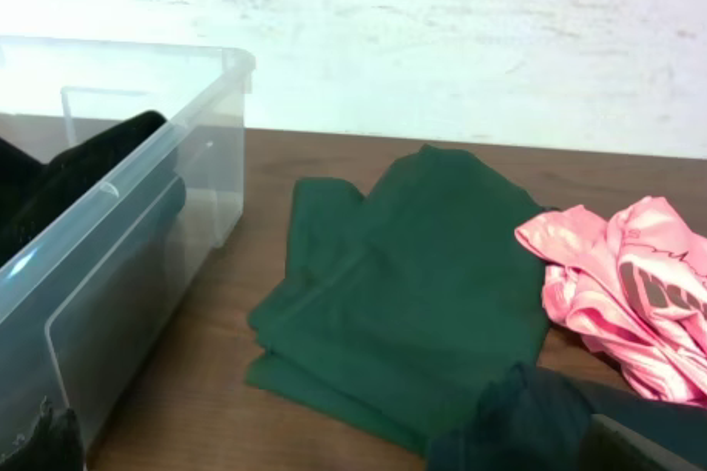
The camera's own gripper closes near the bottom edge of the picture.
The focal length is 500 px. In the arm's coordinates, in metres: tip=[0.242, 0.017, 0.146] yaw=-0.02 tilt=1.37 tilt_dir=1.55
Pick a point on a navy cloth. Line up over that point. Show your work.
Navy cloth: at (533, 440)
Going straight down, the gripper lands: below the image
Error right in the image ≈ 0.088 m
Error up in the image ≈ 0.080 m
Image right, in the arm's axes = (cos(yaw), sin(yaw)) = (cos(-0.02), sin(-0.02)) = (1.000, -0.020)
Image up, in the arm's axes = (-sin(yaw), cos(yaw)) = (0.020, 1.000)
Move = error right · image right + error up · image up = 0.088 · (1.000, -0.020) + 0.080 · (0.020, 1.000) = (0.090, 0.078) m
New position = tip + move = (0.242, 0.017) + (0.090, 0.078) = (0.332, 0.095) m
Distance to move = √(0.090² + 0.078²) = 0.119 m
Lined up to begin with (within 0.02 m)? 0.119 ≥ 0.02, so no
